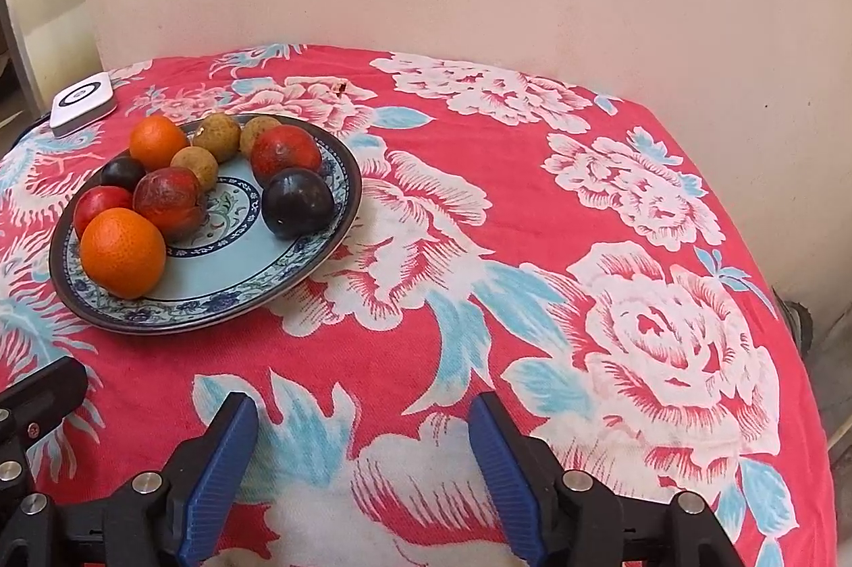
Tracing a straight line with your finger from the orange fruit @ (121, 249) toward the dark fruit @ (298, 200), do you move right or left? right
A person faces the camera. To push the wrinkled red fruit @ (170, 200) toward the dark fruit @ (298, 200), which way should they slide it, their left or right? left
